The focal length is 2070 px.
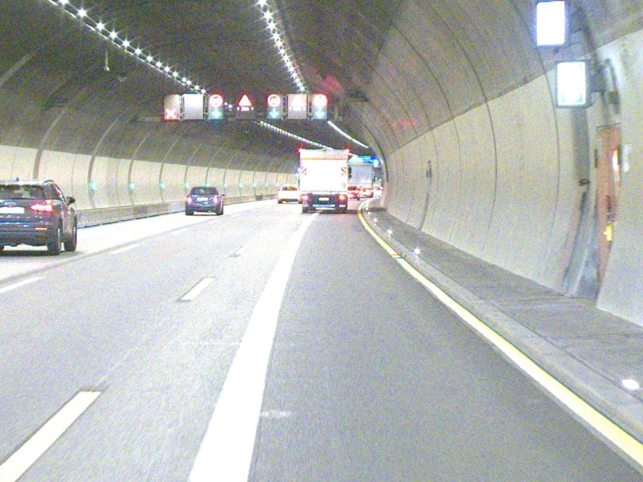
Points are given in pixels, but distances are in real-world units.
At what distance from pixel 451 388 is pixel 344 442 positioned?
3762 millimetres

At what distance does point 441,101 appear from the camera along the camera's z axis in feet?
193

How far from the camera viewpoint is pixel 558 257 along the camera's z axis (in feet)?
98.9

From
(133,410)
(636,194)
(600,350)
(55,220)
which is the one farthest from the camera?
(55,220)

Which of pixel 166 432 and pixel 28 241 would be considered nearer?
pixel 166 432

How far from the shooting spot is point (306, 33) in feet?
257

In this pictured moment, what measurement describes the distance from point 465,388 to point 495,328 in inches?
279

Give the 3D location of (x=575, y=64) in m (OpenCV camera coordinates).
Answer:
(3.44, -2.37, 28.05)

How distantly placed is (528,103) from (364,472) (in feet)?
81.6

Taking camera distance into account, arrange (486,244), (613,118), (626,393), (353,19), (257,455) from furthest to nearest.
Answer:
(353,19) > (486,244) > (613,118) > (626,393) > (257,455)

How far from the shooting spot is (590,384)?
15730 mm

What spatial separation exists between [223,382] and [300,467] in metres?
4.88

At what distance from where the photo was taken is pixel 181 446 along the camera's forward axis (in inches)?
463

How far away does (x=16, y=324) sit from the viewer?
20.9m

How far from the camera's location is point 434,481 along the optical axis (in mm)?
10708

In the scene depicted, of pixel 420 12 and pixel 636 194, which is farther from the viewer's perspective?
pixel 420 12

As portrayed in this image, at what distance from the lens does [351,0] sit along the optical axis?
2244 inches

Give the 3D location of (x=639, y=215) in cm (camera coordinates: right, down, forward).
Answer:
(357, -29, 2334)

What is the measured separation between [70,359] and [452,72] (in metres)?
32.8

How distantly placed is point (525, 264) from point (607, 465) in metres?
23.1

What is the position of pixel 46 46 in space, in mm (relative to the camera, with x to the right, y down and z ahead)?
(-9809, -6881, 73675)

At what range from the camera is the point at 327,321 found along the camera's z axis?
23.3 metres

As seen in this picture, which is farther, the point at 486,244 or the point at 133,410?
the point at 486,244
